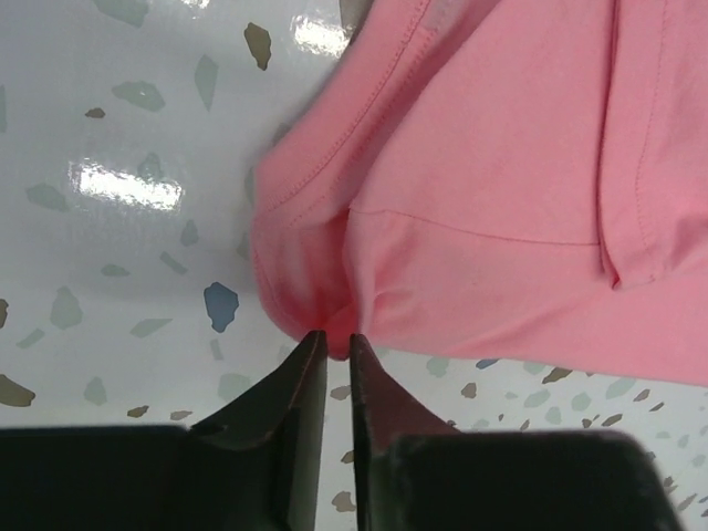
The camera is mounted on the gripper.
What lateral correction lines the TCP up with the fabric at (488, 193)? [centimetres] A rough figure will do.
Right: 6 cm
Determine the axial distance between the fingertips and the fabric. [centimetres] A rough figure will do.
~5 cm
